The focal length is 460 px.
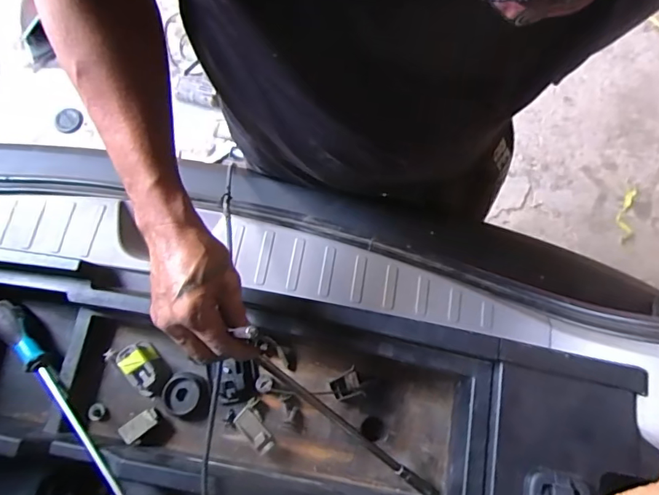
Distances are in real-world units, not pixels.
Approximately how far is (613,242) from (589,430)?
101.9 cm

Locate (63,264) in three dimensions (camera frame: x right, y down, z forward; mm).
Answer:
(-297, 19, 519)

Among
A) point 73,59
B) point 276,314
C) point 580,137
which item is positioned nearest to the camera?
point 73,59

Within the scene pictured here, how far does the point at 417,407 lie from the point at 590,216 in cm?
106.3

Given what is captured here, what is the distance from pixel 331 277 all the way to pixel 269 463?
0.747ft

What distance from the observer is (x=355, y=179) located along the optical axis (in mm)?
437

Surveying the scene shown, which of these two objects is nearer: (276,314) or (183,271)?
(183,271)

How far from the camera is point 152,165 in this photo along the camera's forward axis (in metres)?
0.395

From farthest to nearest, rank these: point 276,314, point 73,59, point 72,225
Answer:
point 72,225, point 276,314, point 73,59

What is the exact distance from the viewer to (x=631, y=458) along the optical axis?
45.4cm

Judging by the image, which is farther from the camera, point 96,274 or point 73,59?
point 96,274

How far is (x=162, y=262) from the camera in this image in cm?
40.3

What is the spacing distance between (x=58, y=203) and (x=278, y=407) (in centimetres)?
39.7

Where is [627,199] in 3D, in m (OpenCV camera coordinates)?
(0.863, -0.138, 1.344)

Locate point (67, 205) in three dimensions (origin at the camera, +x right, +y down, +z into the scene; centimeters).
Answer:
(-35.0, -5.6, 62.1)

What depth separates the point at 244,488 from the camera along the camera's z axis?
483 mm

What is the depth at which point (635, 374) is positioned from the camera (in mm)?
468

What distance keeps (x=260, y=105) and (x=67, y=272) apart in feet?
1.027

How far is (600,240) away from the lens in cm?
131.6

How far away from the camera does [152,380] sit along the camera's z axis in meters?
0.552

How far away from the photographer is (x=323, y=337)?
0.510m

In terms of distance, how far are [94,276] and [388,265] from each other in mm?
349
